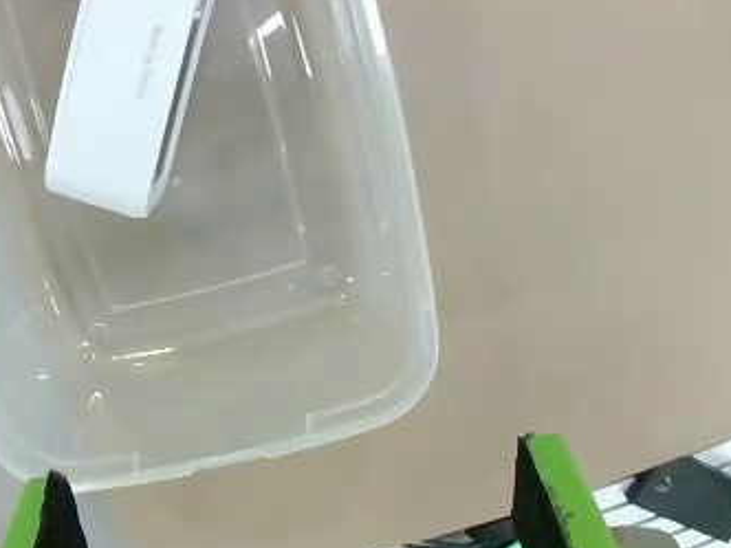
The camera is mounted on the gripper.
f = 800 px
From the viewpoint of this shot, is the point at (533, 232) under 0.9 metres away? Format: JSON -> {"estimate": true}
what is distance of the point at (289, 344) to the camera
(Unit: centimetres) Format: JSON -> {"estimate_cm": 43.6}
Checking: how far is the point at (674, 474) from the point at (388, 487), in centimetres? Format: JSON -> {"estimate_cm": 32.8}
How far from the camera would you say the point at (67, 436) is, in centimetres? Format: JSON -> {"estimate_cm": 34.5}
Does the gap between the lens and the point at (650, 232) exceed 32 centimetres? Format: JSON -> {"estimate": true}
